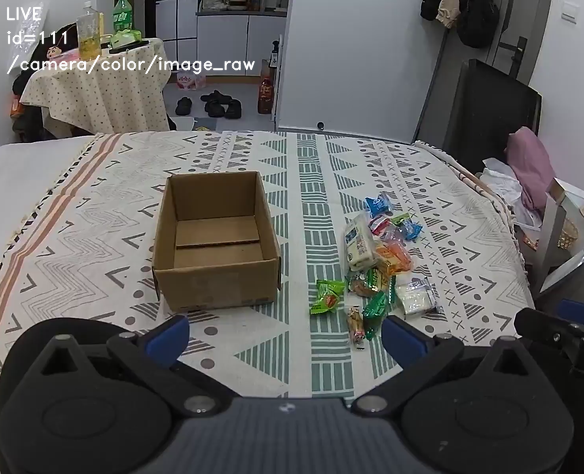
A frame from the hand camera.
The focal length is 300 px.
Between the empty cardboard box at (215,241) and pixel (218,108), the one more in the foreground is the empty cardboard box at (215,241).
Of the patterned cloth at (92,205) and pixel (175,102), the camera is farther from pixel (175,102).
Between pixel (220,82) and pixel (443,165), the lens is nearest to pixel (443,165).
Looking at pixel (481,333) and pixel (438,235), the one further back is pixel (438,235).
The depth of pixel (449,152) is 827 mm.
